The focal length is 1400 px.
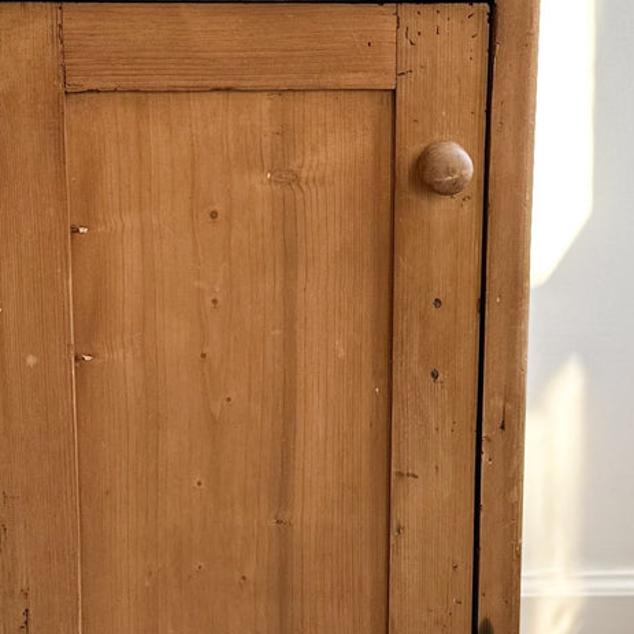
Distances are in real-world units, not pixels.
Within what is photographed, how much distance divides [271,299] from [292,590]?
27cm

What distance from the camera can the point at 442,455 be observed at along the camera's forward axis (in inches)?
49.4

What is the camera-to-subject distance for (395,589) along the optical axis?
4.18 feet

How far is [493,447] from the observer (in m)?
1.25

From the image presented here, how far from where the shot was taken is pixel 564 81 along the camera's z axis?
66.7 inches

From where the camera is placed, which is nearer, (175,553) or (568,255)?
(175,553)

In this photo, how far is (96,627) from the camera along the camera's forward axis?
1.28 metres

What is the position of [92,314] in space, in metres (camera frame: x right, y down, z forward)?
(-0.20, 0.00, 1.23)

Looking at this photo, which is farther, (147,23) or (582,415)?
(582,415)

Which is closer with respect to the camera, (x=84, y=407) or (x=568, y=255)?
(x=84, y=407)

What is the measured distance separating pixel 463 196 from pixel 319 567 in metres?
0.36

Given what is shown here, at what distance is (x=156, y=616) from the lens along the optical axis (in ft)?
4.21

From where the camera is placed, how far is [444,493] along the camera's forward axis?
49.6 inches

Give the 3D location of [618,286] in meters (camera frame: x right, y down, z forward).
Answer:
(0.38, -0.04, 1.75)

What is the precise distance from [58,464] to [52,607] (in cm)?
13

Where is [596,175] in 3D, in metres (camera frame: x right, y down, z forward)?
(0.35, -0.17, 1.73)

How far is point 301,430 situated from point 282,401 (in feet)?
0.10

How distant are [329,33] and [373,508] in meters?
0.42

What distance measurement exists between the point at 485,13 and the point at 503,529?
1.51 feet

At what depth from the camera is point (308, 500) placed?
1.26 meters

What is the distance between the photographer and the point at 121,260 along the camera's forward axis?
122cm
